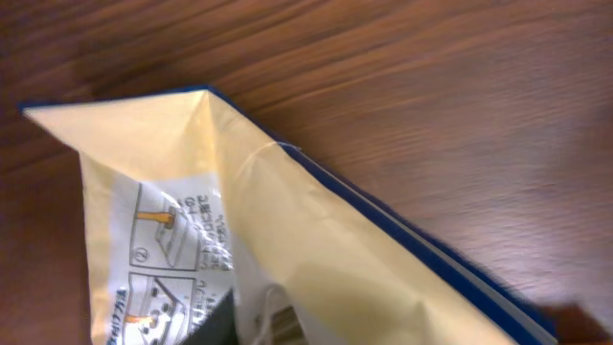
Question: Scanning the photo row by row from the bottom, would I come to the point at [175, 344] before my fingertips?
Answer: yes

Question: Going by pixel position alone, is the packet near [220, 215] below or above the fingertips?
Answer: above

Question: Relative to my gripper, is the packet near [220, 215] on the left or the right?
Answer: left

